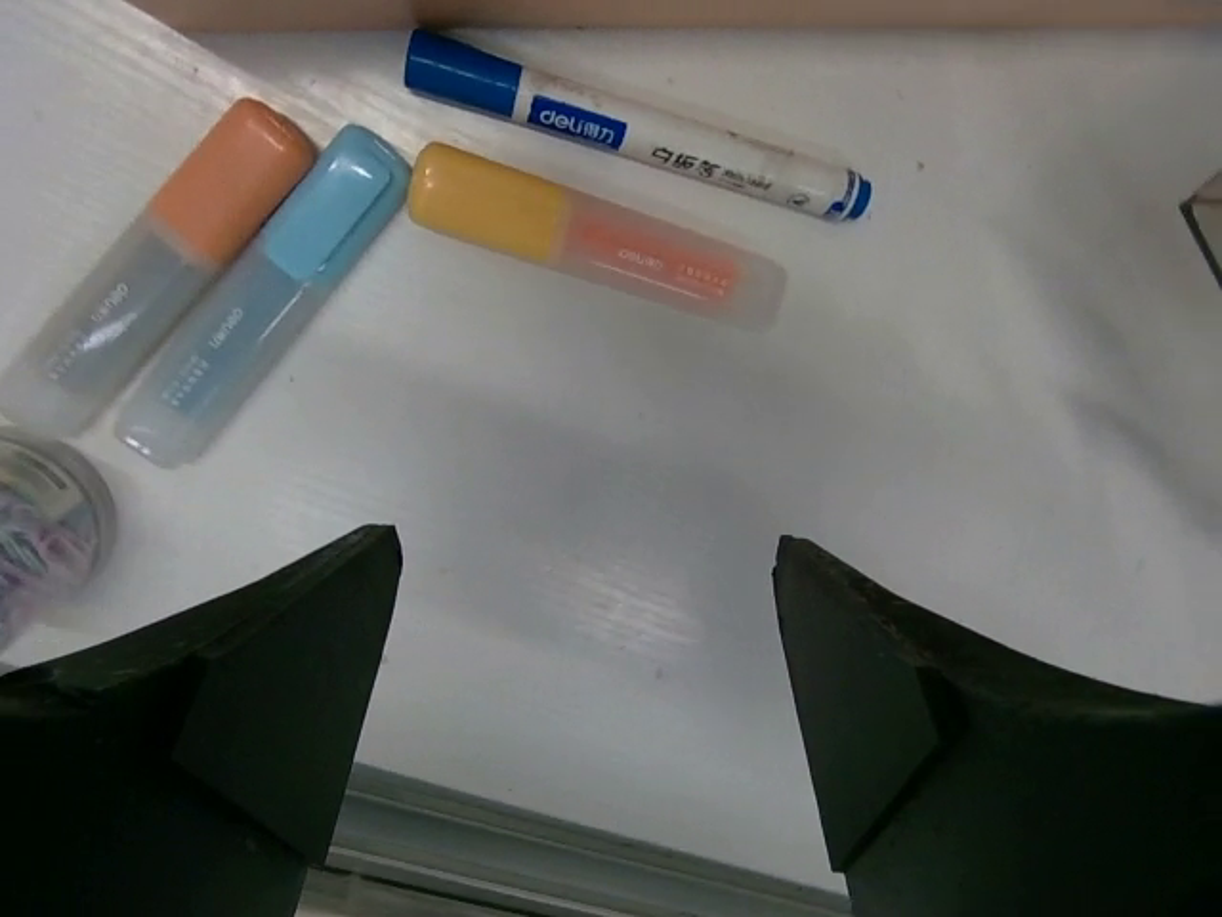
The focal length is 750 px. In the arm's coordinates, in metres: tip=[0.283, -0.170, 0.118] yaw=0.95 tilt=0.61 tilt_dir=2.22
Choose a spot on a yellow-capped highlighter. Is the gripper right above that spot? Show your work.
Yellow-capped highlighter: at (592, 234)
Where the gripper would land: (529, 420)
Error right in the picture ~ 0.019 m
Error up in the picture ~ 0.060 m
Picture right, in the arm's axes = (cos(yaw), sin(yaw)) = (cos(0.95), sin(0.95)) = (0.582, 0.813)
Picture up, in the arm's axes = (-sin(yaw), cos(yaw)) = (-0.813, 0.582)
Move = error right * picture right + error up * picture up = 0.019 * (0.582, 0.813) + 0.060 * (-0.813, 0.582) = (-0.038, 0.050) m
New position = tip + move = (0.283, -0.170) + (-0.038, 0.050) = (0.245, -0.120) m
Length of the move = sqrt((-0.038)**2 + 0.050**2) = 0.063 m
Lined up (within 0.02 m)? 0.063 >= 0.02, so no
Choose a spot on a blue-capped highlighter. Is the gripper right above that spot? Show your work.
Blue-capped highlighter: at (268, 287)
Where the gripper would land: (529, 420)
Error right in the picture ~ -0.075 m
Error up in the picture ~ 0.045 m
Picture right, in the arm's axes = (cos(yaw), sin(yaw)) = (cos(0.95), sin(0.95)) = (0.582, 0.813)
Picture up, in the arm's axes = (-sin(yaw), cos(yaw)) = (-0.813, 0.582)
Move = error right * picture right + error up * picture up = -0.075 * (0.582, 0.813) + 0.045 * (-0.813, 0.582) = (-0.080, -0.035) m
New position = tip + move = (0.283, -0.170) + (-0.080, -0.035) = (0.203, -0.205) m
Length of the move = sqrt((-0.080)**2 + (-0.035)**2) = 0.087 m
Lined up (within 0.02 m)? 0.087 >= 0.02, so no
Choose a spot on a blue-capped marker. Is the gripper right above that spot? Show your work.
Blue-capped marker: at (631, 138)
Where the gripper would land: (529, 420)
Error right in the picture ~ 0.030 m
Error up in the picture ~ 0.087 m
Picture right, in the arm's axes = (cos(yaw), sin(yaw)) = (cos(0.95), sin(0.95)) = (0.582, 0.813)
Picture up, in the arm's axes = (-sin(yaw), cos(yaw)) = (-0.813, 0.582)
Move = error right * picture right + error up * picture up = 0.030 * (0.582, 0.813) + 0.087 * (-0.813, 0.582) = (-0.053, 0.075) m
New position = tip + move = (0.283, -0.170) + (-0.053, 0.075) = (0.230, -0.095) m
Length of the move = sqrt((-0.053)**2 + 0.075**2) = 0.092 m
Lined up (within 0.02 m)? 0.092 >= 0.02, so no
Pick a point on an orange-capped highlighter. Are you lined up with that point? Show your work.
Orange-capped highlighter: at (163, 258)
Where the gripper would land: (529, 420)
Error right in the picture ~ -0.102 m
Error up in the picture ~ 0.053 m
Picture right, in the arm's axes = (cos(yaw), sin(yaw)) = (cos(0.95), sin(0.95)) = (0.582, 0.813)
Picture up, in the arm's axes = (-sin(yaw), cos(yaw)) = (-0.813, 0.582)
Move = error right * picture right + error up * picture up = -0.102 * (0.582, 0.813) + 0.053 * (-0.813, 0.582) = (-0.102, -0.052) m
New position = tip + move = (0.283, -0.170) + (-0.102, -0.052) = (0.181, -0.222) m
Length of the move = sqrt((-0.102)**2 + (-0.052)**2) = 0.114 m
Lined up (within 0.02 m)? 0.114 >= 0.02, so no
